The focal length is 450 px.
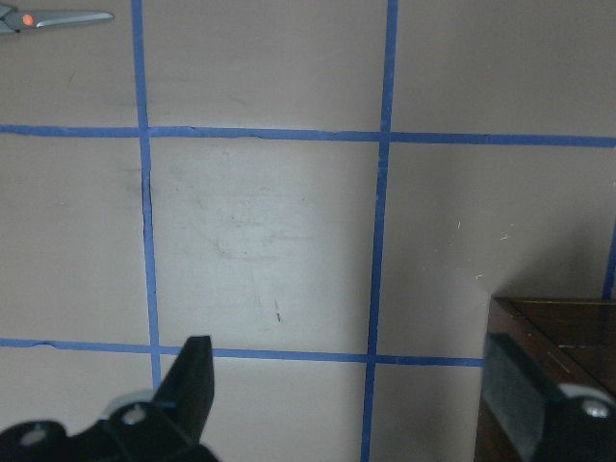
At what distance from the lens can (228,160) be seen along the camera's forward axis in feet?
1.473

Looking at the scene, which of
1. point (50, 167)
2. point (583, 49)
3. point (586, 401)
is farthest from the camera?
point (50, 167)

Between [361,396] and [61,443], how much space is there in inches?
17.58

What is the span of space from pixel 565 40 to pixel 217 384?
496mm

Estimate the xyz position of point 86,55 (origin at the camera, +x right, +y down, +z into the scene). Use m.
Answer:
(-0.221, -0.168, 0.431)

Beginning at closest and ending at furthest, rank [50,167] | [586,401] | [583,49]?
1. [586,401]
2. [583,49]
3. [50,167]

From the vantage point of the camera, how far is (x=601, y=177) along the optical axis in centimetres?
44.0

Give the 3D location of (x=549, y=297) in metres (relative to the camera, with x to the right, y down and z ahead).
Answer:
(0.241, 0.070, 0.465)

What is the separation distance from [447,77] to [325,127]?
123 millimetres

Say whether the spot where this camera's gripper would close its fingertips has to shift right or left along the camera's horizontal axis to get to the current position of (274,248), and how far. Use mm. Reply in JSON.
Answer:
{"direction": "left", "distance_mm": 54}

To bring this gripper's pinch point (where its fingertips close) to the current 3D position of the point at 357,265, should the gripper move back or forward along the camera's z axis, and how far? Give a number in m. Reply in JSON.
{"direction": "forward", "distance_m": 0.309}

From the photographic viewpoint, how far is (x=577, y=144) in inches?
17.08

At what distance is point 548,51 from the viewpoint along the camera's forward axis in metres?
0.417

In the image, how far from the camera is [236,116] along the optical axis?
0.439 metres

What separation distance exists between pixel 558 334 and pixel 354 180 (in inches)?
8.89

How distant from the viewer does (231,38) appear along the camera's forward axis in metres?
0.423

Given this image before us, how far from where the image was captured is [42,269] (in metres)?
0.482

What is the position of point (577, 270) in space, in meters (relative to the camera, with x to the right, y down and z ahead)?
(0.268, 0.042, 0.460)

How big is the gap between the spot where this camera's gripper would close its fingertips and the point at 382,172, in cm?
30.8

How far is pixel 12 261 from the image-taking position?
0.481 metres

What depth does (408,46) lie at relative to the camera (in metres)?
0.420

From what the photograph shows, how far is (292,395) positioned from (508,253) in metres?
0.279

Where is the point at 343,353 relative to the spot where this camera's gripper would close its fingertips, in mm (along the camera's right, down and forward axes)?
(18, 96, 332)

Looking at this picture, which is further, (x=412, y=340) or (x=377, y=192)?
(x=412, y=340)

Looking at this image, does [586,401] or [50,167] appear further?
[50,167]

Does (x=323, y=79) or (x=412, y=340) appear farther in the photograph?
(x=412, y=340)

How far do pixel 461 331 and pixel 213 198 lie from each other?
296mm
